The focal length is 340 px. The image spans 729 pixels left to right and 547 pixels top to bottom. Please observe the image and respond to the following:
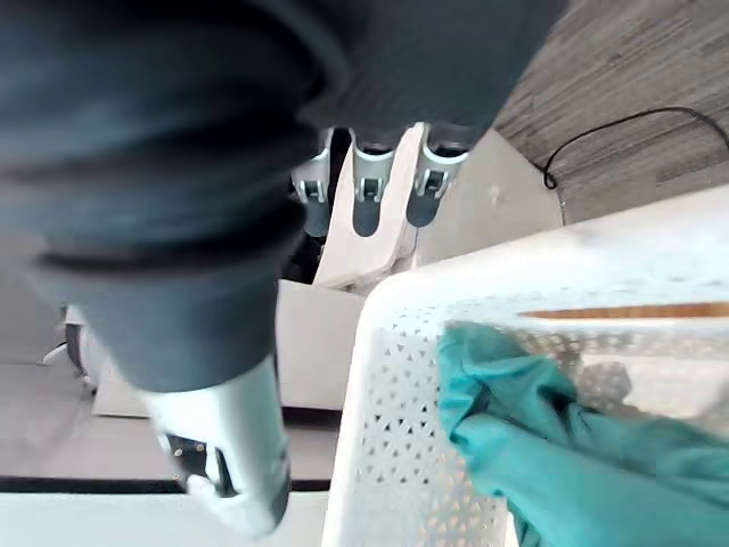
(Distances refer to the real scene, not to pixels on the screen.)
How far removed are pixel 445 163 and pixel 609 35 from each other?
86.4 centimetres

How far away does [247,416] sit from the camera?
6.5 centimetres

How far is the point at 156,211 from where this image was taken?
4.6 centimetres

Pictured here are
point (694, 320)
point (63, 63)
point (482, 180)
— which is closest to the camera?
point (63, 63)

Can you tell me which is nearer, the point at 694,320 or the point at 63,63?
the point at 63,63

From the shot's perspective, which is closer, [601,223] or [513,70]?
[513,70]

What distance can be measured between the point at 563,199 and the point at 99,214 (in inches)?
32.99

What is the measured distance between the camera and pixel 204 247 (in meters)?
0.051

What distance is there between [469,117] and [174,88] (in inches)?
2.09

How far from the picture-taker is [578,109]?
2.356ft

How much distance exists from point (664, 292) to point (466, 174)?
49.7 cm

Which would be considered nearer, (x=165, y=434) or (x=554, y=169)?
(x=165, y=434)

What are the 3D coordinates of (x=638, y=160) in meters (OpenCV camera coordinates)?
(0.499, -0.221, 0.600)

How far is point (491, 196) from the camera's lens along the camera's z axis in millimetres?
586

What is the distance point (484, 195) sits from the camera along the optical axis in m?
0.577

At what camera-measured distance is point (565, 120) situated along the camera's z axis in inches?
29.27

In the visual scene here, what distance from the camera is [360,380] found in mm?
186

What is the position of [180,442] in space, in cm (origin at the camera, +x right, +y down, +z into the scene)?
(-3.1, 2.8, 6.1)

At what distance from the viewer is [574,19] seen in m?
0.758

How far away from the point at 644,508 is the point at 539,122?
34.80 inches

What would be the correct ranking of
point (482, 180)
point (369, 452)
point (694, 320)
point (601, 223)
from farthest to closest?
point (482, 180) → point (369, 452) → point (694, 320) → point (601, 223)

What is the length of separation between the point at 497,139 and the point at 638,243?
25.91 inches

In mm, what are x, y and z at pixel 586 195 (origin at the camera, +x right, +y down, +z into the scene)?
(458, -179, 678)
